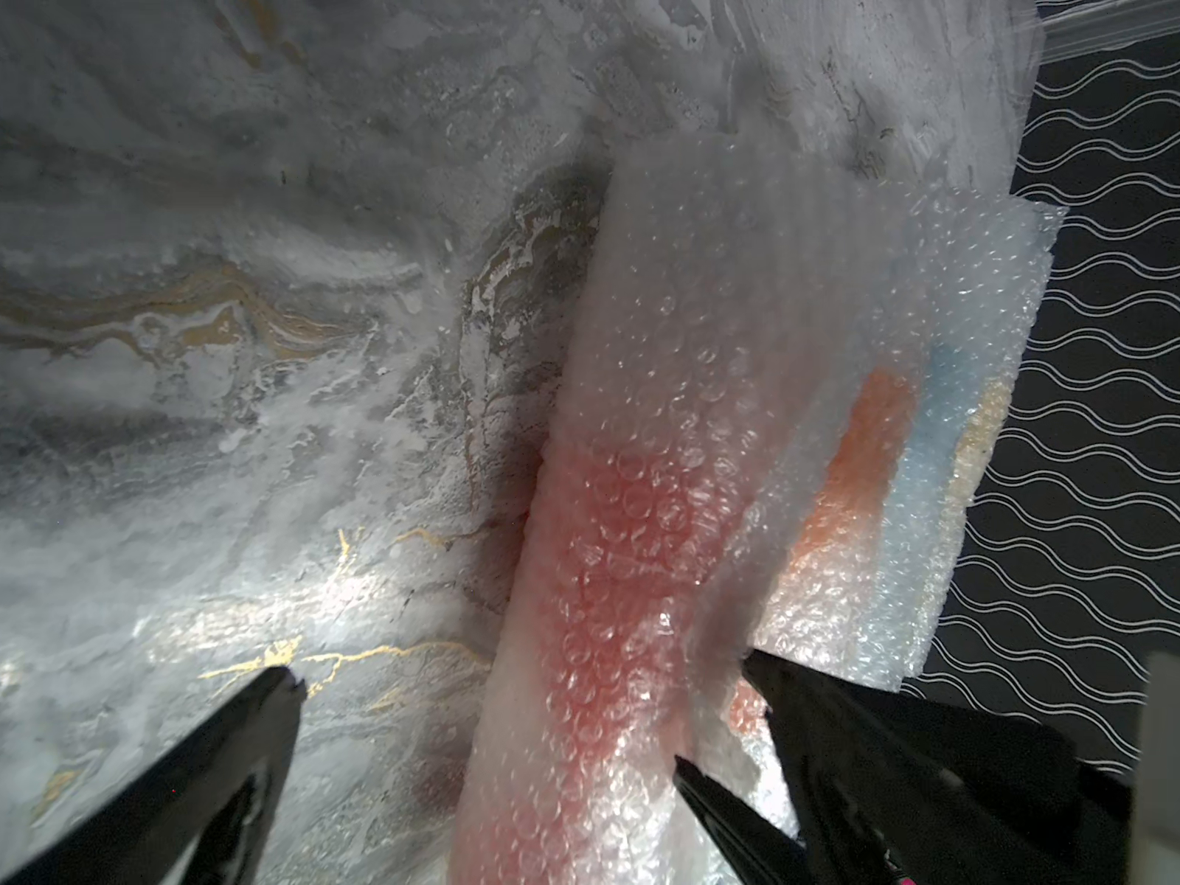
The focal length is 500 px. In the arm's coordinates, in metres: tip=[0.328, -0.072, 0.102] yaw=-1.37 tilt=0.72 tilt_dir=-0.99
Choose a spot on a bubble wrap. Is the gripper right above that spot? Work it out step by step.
Bubble wrap: pixel (644, 508)
Where the gripper would land: (369, 533)
Offset right in the image ≈ 0.069 m
Offset up in the image ≈ 0.009 m
Image right, in the arm's axes = (cos(yaw), sin(yaw)) = (cos(-1.37), sin(-1.37)) = (0.199, -0.980)
Image up, in the arm's axes = (-sin(yaw), cos(yaw)) = (0.980, 0.199)
Move = offset right × image right + offset up × image up = 0.069 × (0.199, -0.980) + 0.009 × (0.980, 0.199) = (0.023, -0.066) m
Goal = tip + move = (0.328, -0.072) + (0.023, -0.066) = (0.351, -0.138) m
Distance to move = √(0.023² + (-0.066)²) = 0.070 m
Lined up (within 0.02 m)? 0.070 ≥ 0.02, so no
